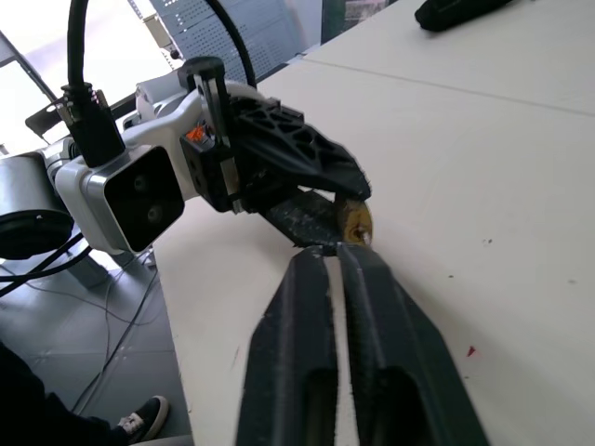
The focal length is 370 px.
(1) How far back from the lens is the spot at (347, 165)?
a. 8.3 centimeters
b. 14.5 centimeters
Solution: b
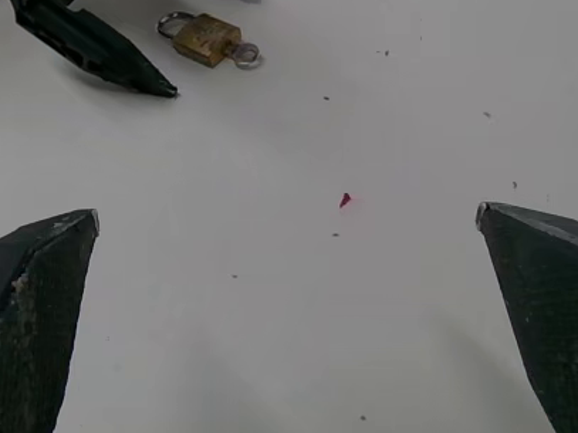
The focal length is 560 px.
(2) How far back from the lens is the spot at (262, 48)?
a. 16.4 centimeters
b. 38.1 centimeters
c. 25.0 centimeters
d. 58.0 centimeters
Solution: c
